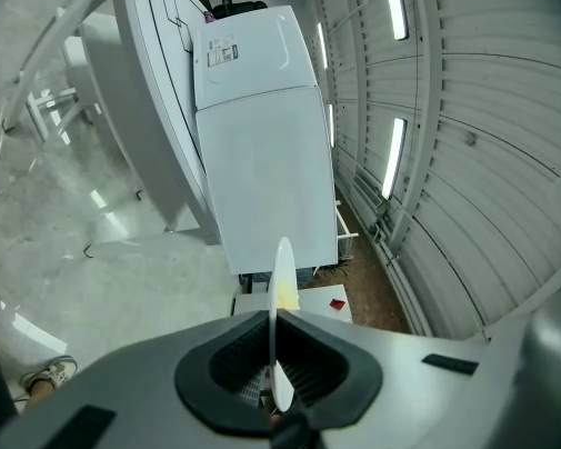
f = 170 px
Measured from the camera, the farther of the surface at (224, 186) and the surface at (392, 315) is the surface at (392, 315).
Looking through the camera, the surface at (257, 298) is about 2.05 m away.
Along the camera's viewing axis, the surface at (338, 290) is 1.99 m out.
